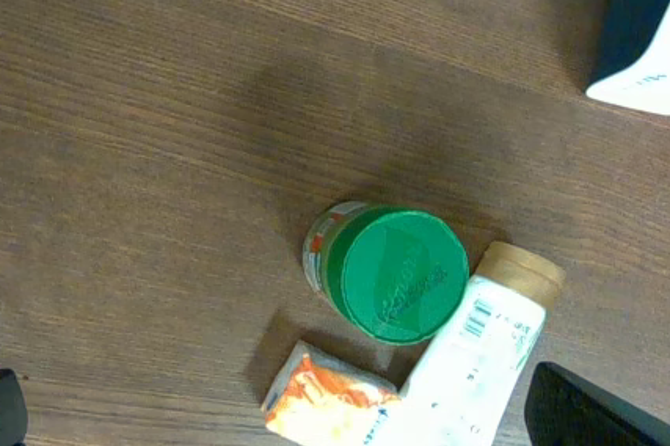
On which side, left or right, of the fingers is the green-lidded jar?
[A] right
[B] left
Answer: [A] right
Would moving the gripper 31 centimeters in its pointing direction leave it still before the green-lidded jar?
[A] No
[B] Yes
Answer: [A] No
